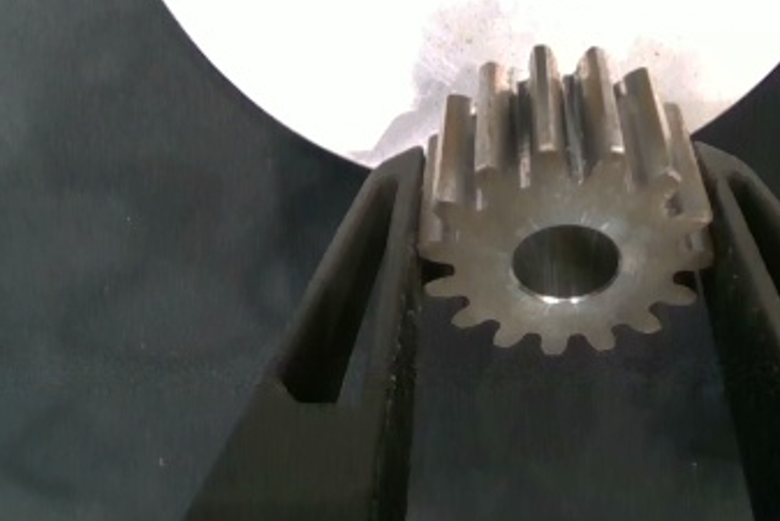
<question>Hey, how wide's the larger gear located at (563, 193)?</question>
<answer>1.5 inches</answer>
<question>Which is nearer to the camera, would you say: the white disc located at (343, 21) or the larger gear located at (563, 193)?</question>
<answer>the larger gear</answer>
